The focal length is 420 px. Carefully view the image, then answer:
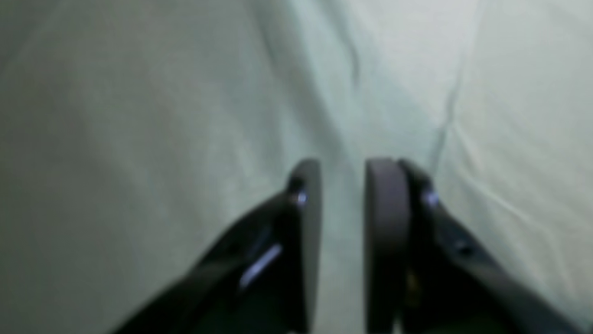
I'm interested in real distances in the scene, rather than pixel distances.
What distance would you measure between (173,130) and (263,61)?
7.2 cm

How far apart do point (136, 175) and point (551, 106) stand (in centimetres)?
28.6

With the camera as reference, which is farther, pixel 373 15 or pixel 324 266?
pixel 373 15

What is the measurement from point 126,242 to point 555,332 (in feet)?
0.684

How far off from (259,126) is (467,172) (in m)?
0.136

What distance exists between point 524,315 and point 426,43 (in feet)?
0.889

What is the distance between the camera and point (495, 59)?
30.4cm

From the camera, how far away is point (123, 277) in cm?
21.5

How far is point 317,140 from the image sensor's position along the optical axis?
0.258 m

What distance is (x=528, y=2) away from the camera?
0.333 meters

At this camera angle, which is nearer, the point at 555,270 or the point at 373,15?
the point at 555,270

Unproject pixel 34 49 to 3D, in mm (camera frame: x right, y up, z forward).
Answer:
(-144, 64, 258)

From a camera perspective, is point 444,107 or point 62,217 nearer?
point 62,217

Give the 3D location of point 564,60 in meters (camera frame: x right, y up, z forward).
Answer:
(0.212, 0.084, 0.314)

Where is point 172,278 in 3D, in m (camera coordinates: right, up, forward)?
(-0.063, -0.058, 0.218)

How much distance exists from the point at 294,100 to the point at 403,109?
0.072m

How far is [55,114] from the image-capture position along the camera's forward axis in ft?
0.803

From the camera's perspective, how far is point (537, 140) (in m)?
0.281

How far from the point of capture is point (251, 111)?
260mm

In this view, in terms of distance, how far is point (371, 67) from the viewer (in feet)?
0.933

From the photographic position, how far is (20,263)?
213 mm
